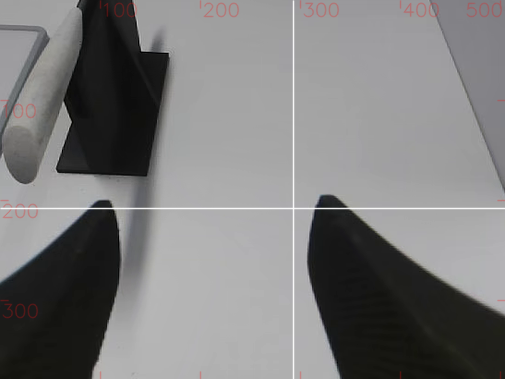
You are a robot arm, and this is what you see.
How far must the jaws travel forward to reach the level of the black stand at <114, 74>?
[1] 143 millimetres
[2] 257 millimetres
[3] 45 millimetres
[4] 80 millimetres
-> [2] 257 millimetres
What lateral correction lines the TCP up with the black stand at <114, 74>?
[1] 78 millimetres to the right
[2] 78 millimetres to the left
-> [2] 78 millimetres to the left
